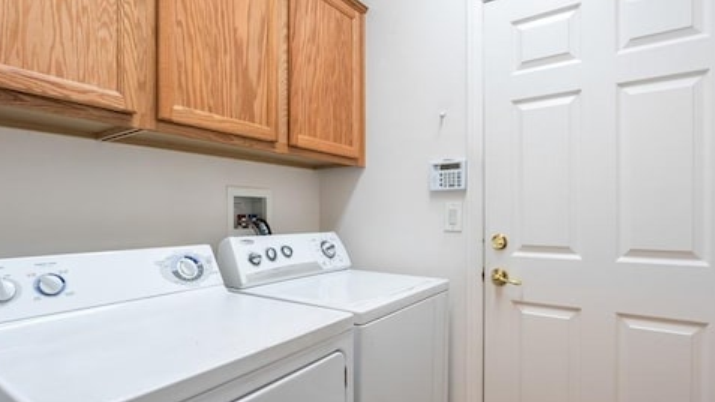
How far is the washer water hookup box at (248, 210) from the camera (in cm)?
189.5
